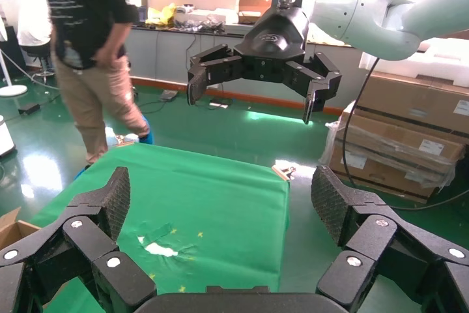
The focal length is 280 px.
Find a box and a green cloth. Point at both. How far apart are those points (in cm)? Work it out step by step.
Box: at (432, 107), depth ≈ 153.0 cm
Green cloth: at (210, 205), depth ≈ 71.9 cm
Offset across the image ≈ 129.3 cm
Depth offset = 153.0 - 71.9 = 81.1 cm
Distance = sqrt(offset across the image^2 + depth offset^2) = sqrt(129.3^2 + 81.1^2) = 152.6 cm
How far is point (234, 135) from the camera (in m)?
2.619
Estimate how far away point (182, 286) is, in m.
0.538
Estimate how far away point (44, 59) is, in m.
3.774
